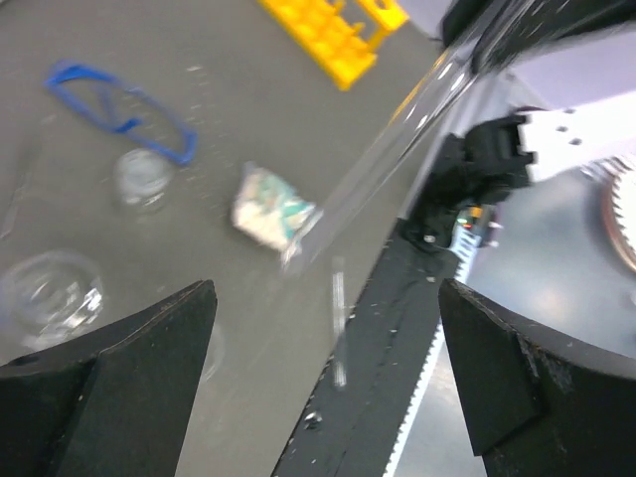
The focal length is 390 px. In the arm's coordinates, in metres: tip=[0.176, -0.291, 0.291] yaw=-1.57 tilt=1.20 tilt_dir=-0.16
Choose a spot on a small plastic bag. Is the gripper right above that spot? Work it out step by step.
Small plastic bag: pixel (270, 213)
Where the gripper would land: (223, 332)
Gap right in the image ≈ 0.034 m
Gap up in the image ≈ 0.121 m
Image right, in the arm's axes = (cos(yaw), sin(yaw)) = (cos(-1.57), sin(-1.57)) = (0.001, -1.000)
Image up, in the arm's axes = (-sin(yaw), cos(yaw)) = (1.000, 0.001)
Move = gap right · image right + gap up · image up = 0.034 · (0.001, -1.000) + 0.121 · (1.000, 0.001) = (0.121, -0.034) m
New position = tip + move = (0.176, -0.291) + (0.121, -0.034) = (0.297, -0.325) m
Distance to move = √(0.121² + (-0.034)²) = 0.126 m
Lined up (within 0.02 m)? 0.126 ≥ 0.02, so no
